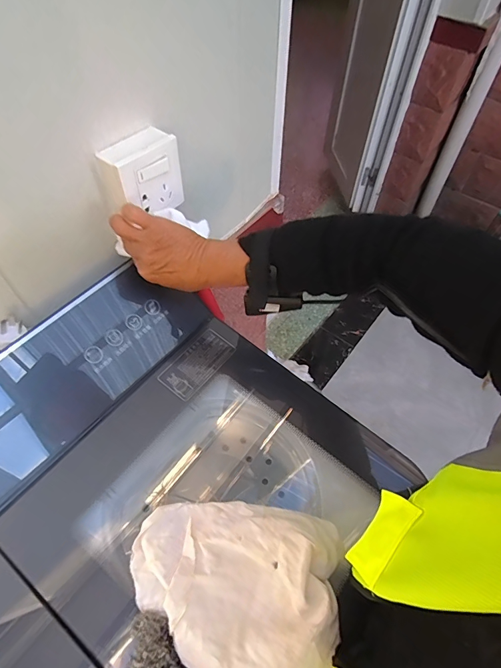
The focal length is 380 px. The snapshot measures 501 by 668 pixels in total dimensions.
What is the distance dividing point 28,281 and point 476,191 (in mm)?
2268

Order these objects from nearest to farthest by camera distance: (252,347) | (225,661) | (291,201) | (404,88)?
(225,661), (252,347), (404,88), (291,201)

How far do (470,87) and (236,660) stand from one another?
2.090 metres

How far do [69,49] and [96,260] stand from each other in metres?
0.218

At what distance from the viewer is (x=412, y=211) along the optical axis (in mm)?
2147

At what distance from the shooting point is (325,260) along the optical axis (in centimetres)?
36.6

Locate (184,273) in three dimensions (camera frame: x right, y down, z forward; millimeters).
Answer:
(-74, -68, 435)

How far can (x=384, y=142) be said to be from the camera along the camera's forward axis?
1905mm

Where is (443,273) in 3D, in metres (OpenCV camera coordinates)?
(0.148, -0.047, 0.293)

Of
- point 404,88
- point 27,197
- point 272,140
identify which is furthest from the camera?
point 404,88

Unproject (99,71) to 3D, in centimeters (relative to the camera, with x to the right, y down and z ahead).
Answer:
(-15.4, -26.7, 40.4)

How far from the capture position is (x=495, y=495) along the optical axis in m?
0.202

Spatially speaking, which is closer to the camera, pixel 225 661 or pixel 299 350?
pixel 225 661

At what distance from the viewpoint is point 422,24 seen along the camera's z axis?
5.045ft

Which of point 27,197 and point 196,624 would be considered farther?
point 27,197

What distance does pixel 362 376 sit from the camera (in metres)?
1.612

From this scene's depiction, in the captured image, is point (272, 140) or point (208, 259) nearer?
point (208, 259)

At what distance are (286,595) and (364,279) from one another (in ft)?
0.991

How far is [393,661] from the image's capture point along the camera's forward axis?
26.5 cm

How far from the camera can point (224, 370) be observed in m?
0.633

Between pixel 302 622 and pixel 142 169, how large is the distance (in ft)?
1.584

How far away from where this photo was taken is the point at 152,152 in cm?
43.7

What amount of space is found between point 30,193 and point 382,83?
192.1 cm
